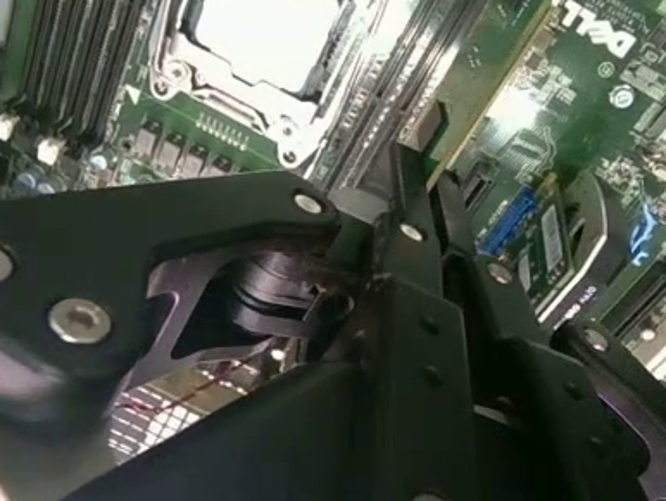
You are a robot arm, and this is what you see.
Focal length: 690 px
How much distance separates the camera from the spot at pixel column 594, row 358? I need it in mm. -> approx. 116 mm
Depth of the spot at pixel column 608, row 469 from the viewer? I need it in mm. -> approx. 83 mm
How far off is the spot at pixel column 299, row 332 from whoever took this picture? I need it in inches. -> approx. 5 in
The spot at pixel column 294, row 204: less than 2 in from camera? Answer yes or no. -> no
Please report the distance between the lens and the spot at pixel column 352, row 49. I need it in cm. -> approx. 24 cm
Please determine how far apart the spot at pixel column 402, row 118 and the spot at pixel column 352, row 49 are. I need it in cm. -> approx. 3 cm
